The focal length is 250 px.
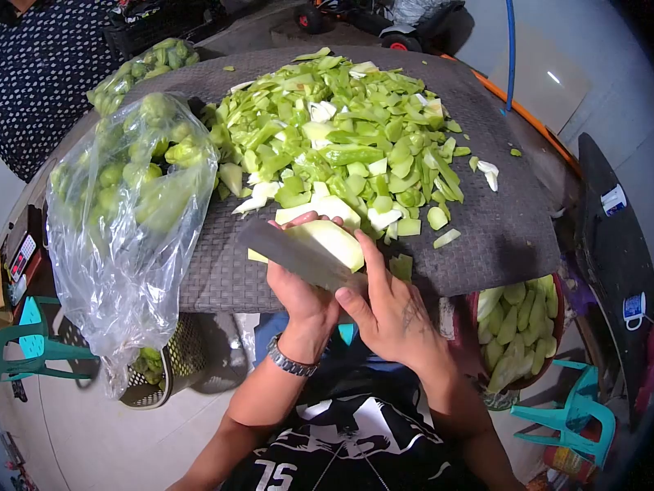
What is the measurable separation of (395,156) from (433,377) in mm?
342

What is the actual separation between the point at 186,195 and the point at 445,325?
0.763 m

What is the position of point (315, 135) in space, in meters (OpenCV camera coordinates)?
(-0.018, -0.198, 0.425)

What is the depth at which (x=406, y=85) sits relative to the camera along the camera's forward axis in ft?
1.590

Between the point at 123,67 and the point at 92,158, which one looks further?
the point at 123,67

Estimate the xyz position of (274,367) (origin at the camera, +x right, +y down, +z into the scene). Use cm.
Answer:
(-6.4, 15.3, 28.6)

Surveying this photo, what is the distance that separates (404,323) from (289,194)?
27.1 cm

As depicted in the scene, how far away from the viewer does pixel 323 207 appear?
0.377 meters

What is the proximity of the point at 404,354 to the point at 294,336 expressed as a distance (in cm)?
12.9

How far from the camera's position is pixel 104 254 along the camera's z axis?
0.861 feet

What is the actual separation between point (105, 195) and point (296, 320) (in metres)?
0.421

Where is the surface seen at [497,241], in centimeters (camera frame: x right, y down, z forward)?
(33.2, -0.6, 40.9)

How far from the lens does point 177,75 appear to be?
0.535 metres

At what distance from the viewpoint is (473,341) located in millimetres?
528

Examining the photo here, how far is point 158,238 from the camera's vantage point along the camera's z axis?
0.327 metres

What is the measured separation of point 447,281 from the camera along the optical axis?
0.384 meters

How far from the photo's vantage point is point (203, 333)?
971 mm

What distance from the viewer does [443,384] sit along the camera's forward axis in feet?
0.847

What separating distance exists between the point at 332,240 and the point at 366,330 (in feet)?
0.357

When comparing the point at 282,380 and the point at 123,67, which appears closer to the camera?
the point at 282,380
